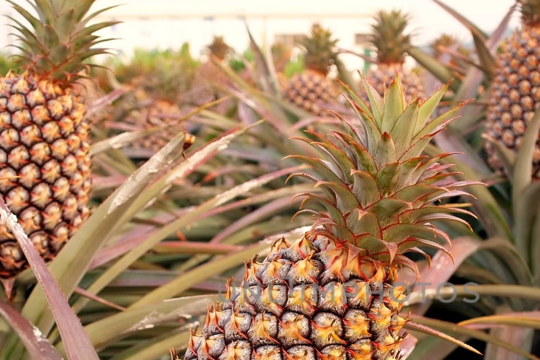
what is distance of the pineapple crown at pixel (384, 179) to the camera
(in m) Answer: 0.549 m.
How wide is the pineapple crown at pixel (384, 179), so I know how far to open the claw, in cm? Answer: 10.8 cm.
